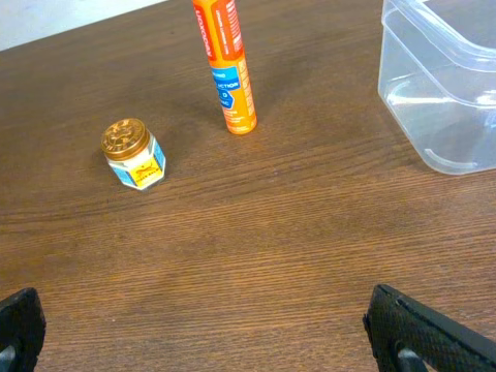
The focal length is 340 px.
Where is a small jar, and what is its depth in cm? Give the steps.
Location: (130, 146)
Edge pixels: (116, 123), (151, 185)
Size in pixels = √((151 - 116)² + (185 - 123)²) = 71 px
Physical size ≈ 5.9 cm
Depth = focal length · physical size / size in pixels = 340 · 5.9 / 71 = 28.3 cm
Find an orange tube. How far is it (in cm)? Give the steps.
Location: (241, 104)
Edge pixels: (212, 68), (244, 60)
Size in pixels = √((244 - 212)² + (68 - 60)²) = 33 px
Physical size ≈ 2.5 cm
Depth = focal length · physical size / size in pixels = 340 · 2.5 / 33 = 25.8 cm
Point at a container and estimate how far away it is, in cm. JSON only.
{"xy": [459, 86], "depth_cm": 17.4}
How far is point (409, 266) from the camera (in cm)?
20.0
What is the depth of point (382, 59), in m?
0.244
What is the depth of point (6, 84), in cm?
50.6
